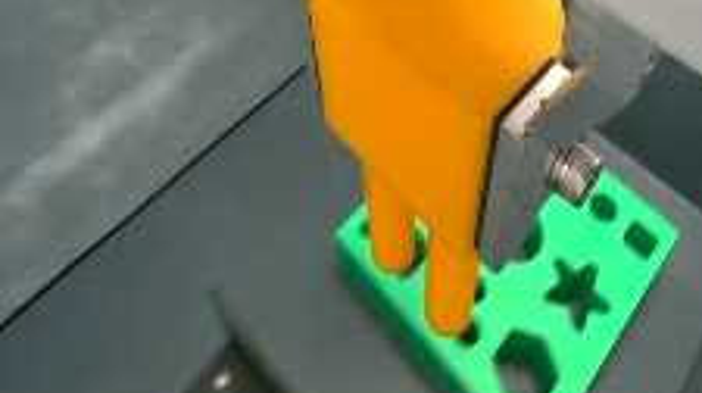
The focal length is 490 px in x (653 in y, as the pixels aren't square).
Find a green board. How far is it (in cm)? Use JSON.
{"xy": [541, 329], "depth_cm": 41.2}
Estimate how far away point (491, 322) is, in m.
0.414
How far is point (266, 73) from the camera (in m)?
0.591
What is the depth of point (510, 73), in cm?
11.9
